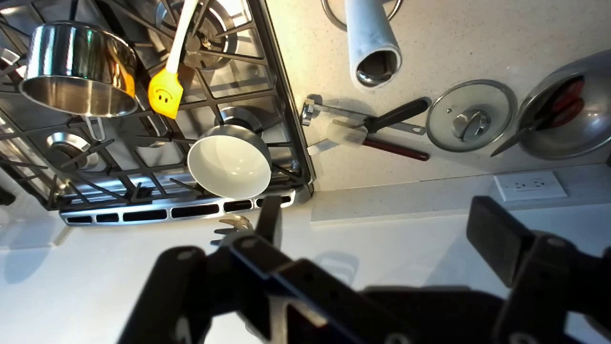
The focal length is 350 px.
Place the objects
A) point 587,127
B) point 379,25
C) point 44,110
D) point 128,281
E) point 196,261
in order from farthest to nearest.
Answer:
point 128,281 → point 44,110 → point 587,127 → point 379,25 → point 196,261

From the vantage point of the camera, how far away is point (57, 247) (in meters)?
1.001

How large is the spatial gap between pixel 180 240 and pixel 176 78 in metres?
0.446

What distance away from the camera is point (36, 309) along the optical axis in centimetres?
86.9

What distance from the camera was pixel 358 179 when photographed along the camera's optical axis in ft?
2.909

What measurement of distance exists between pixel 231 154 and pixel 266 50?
246 millimetres

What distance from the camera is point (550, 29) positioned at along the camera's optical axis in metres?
0.607

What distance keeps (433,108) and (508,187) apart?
27.0cm

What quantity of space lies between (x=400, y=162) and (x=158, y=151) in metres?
0.589

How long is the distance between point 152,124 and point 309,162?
1.217ft

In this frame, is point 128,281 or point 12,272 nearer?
point 128,281

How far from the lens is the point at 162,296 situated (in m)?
0.090

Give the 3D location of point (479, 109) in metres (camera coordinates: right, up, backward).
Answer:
(0.348, 0.130, -0.709)

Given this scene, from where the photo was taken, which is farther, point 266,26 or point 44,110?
point 44,110

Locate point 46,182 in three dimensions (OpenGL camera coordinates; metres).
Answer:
(-0.706, -0.024, -0.945)

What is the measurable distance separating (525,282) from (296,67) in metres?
0.648

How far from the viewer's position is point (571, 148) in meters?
0.704

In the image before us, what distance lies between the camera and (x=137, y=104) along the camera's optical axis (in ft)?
2.226

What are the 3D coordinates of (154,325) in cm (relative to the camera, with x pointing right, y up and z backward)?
(-3.5, -3.5, -8.1)

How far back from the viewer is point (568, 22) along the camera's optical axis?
0.598 m

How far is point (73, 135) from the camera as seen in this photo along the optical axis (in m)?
0.842

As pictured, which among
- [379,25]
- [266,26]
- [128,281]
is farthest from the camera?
[128,281]

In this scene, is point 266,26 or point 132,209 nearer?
point 266,26
